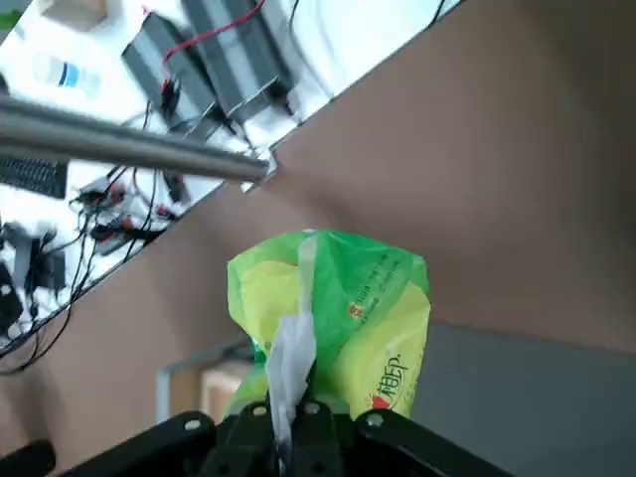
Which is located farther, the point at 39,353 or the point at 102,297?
the point at 39,353

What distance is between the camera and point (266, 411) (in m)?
0.108

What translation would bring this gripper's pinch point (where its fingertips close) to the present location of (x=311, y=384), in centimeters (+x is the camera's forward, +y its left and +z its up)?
(-2.5, -0.6, 0.6)

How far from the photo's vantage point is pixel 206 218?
747mm

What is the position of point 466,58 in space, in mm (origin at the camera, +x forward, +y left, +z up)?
(537, -207, 256)

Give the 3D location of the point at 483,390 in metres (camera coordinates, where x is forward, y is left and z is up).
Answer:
(0.539, -0.231, -0.211)

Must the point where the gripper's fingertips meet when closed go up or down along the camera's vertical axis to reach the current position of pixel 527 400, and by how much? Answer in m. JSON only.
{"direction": "down", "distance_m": 0.163}

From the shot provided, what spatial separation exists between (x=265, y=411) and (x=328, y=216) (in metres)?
0.539

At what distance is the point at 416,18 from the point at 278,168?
12.39 inches

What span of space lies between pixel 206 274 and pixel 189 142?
1.092ft

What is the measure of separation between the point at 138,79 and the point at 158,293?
0.426m

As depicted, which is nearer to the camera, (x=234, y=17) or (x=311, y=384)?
(x=311, y=384)

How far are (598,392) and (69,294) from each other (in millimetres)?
1071

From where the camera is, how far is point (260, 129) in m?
0.686

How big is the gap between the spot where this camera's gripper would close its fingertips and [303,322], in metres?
0.032

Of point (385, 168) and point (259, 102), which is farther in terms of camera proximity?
point (259, 102)

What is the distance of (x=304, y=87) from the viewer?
645mm

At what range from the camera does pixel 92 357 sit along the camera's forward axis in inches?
35.97

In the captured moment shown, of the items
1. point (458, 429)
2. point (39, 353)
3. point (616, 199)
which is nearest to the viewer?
point (616, 199)

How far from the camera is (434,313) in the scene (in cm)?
57.1

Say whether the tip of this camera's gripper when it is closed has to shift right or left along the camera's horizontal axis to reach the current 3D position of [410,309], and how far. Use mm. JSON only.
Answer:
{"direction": "right", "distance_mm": 46}

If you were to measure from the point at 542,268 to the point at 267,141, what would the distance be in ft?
1.558

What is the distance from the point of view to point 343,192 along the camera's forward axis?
625mm

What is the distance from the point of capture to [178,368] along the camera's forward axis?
40.5cm

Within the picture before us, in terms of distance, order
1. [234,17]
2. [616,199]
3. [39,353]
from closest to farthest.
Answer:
1. [616,199]
2. [234,17]
3. [39,353]

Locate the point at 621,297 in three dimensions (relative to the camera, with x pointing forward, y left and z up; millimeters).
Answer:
(474, -375, -71)

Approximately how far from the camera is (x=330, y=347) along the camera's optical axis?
0.465 feet
